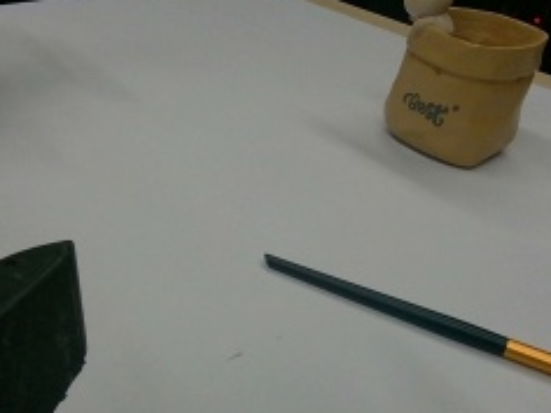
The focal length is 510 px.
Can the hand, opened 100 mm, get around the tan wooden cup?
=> yes
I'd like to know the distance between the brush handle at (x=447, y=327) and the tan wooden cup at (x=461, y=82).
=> around 152 mm
